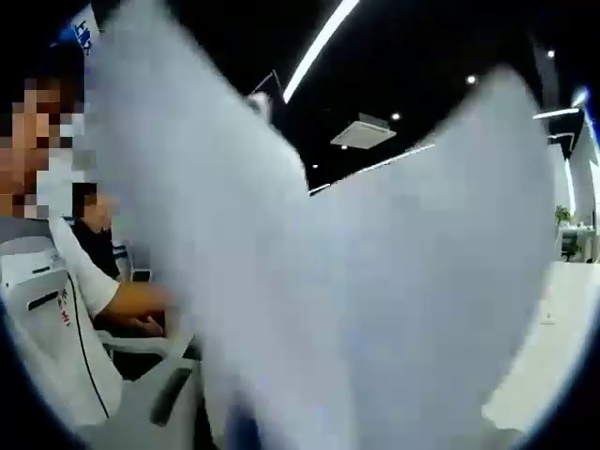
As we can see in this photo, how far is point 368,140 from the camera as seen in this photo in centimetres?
327.0

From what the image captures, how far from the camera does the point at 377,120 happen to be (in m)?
2.82

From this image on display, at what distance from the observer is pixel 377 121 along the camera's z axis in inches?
110.80

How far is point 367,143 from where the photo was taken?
3441mm
